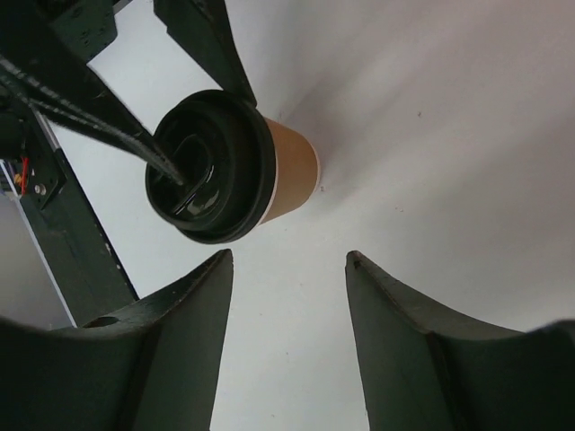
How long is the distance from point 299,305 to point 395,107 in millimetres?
171

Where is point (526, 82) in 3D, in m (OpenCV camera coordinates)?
(0.139, -0.081, 0.206)

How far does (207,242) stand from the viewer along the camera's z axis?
0.206 metres

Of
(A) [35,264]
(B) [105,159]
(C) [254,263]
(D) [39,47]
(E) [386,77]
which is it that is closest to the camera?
(D) [39,47]

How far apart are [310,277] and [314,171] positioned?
0.085 meters

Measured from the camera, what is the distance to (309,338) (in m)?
0.291

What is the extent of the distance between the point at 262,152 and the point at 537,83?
0.546 ft

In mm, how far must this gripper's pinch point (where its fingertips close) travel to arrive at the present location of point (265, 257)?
157

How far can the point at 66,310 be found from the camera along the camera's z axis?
1.479ft

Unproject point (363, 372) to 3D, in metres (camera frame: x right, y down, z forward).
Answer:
(0.024, 0.052, 0.119)

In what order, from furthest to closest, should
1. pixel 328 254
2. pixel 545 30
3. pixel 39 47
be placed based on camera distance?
1. pixel 328 254
2. pixel 545 30
3. pixel 39 47

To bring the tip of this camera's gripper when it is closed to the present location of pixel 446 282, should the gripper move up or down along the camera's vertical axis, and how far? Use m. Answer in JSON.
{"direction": "down", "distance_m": 0.026}

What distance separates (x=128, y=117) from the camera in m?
0.162

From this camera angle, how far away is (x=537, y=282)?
0.696 feet

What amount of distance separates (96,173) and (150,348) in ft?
1.315

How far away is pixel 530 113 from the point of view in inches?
8.14

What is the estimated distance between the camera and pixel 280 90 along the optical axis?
0.284m

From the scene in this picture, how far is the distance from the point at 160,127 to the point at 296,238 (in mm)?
135

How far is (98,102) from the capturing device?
0.491 feet

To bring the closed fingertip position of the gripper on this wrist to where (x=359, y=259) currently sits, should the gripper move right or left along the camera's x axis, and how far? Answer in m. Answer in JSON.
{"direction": "right", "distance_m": 0.027}

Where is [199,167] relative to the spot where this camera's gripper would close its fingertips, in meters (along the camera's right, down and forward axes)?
(-0.051, -0.045, 0.047)

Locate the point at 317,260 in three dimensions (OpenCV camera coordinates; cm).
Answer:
(2.1, 3.4, 28.1)

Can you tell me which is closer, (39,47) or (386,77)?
(39,47)

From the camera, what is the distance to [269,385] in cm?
31.4

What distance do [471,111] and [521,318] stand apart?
0.439 feet

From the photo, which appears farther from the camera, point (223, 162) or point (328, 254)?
point (328, 254)

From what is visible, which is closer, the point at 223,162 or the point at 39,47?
the point at 39,47
